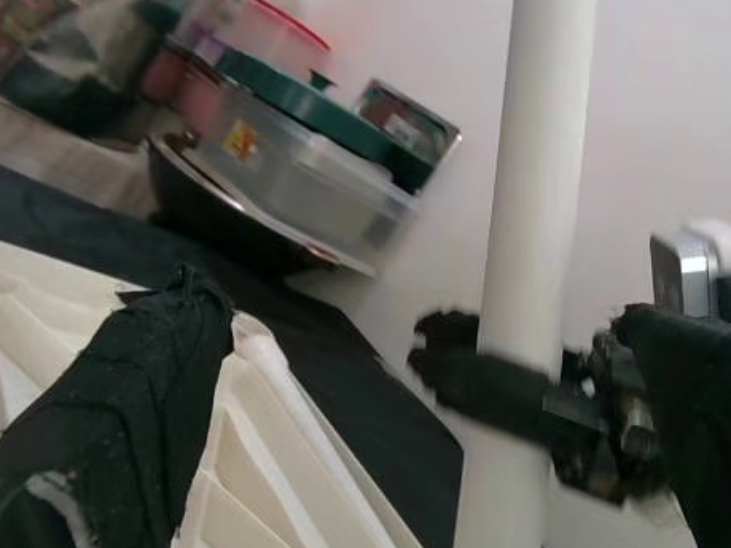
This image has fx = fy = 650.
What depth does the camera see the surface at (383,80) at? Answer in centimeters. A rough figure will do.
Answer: 120 cm.
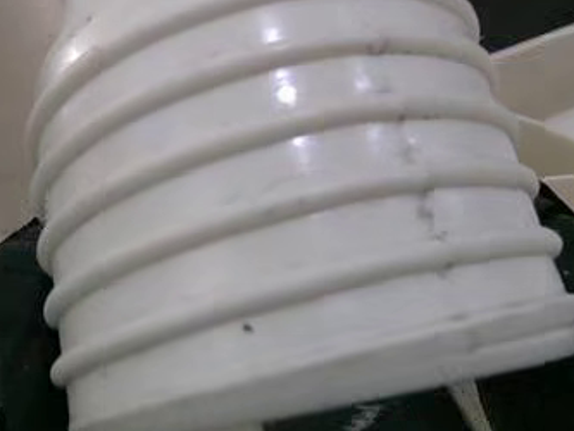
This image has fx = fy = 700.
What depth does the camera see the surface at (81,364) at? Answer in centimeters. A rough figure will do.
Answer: 6 cm.
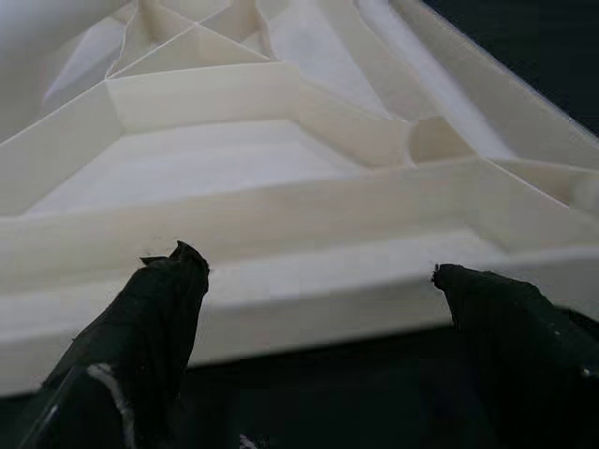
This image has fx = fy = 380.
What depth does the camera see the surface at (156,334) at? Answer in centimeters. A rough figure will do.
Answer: 7 cm.
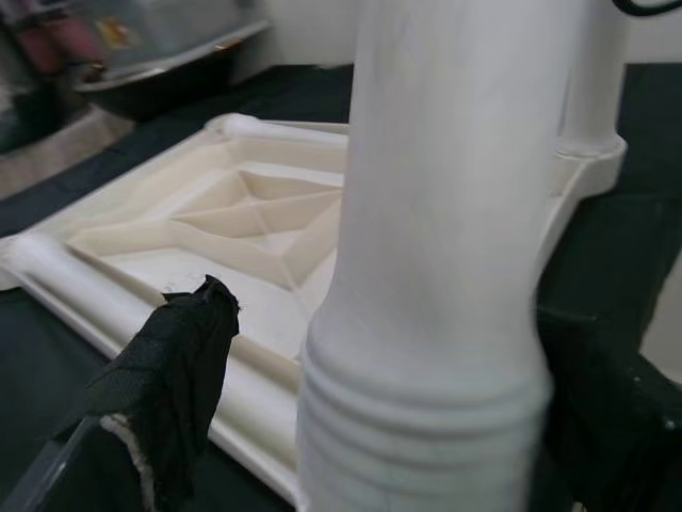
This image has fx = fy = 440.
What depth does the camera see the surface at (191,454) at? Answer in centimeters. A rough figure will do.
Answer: 7 cm.
